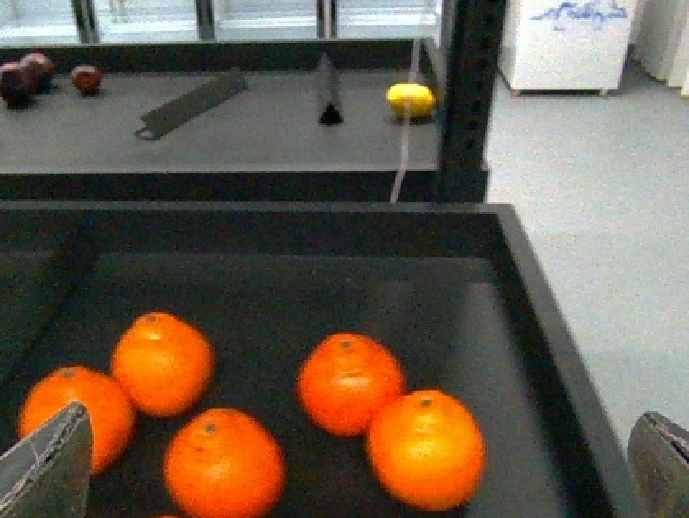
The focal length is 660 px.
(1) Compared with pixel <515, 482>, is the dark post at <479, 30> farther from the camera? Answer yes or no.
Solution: yes
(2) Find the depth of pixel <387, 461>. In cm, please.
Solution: It's roughly 50 cm from the lens.
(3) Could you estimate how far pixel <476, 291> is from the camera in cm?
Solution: About 79 cm from the camera.
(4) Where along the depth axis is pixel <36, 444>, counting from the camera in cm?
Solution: Close to 8 cm.
